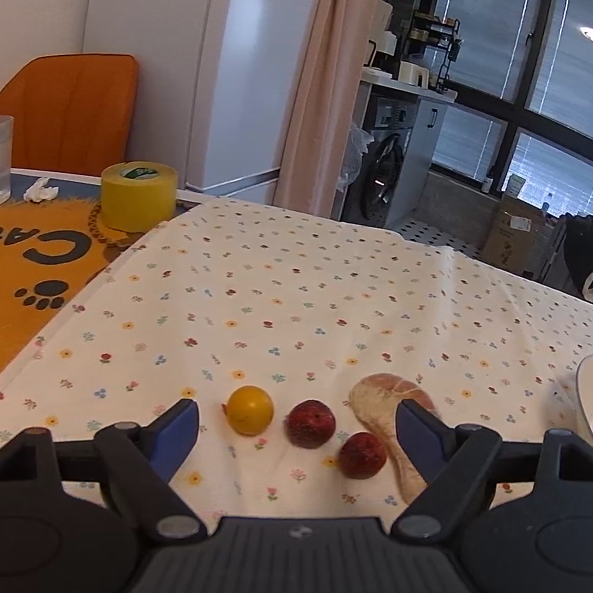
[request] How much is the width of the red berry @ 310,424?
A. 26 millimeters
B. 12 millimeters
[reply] A
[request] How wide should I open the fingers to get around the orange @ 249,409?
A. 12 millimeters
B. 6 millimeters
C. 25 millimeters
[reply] C
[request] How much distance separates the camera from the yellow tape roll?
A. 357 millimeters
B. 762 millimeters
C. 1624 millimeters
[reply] A
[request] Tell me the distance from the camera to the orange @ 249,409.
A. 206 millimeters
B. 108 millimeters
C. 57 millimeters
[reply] A
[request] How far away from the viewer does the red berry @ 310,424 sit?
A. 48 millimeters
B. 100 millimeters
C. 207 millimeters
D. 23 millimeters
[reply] C
